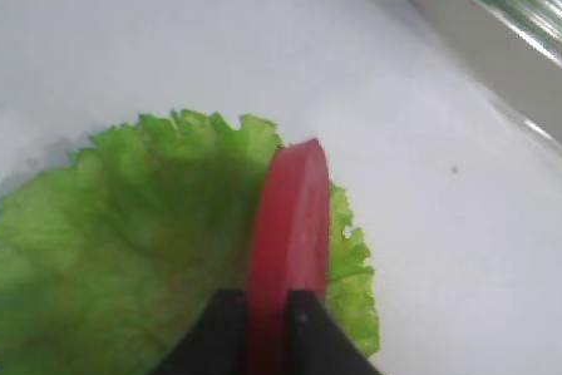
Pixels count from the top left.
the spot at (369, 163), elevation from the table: 0 millimeters
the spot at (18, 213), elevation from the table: 19 millimeters
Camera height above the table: 196 millimeters
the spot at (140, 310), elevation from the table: 18 millimeters
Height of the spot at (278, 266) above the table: 86 millimeters
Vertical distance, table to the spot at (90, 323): 18 millimeters
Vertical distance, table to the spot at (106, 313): 18 millimeters
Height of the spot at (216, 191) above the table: 21 millimeters
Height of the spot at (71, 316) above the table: 18 millimeters
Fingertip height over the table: 75 millimeters
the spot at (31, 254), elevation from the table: 19 millimeters
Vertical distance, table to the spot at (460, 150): 0 millimeters
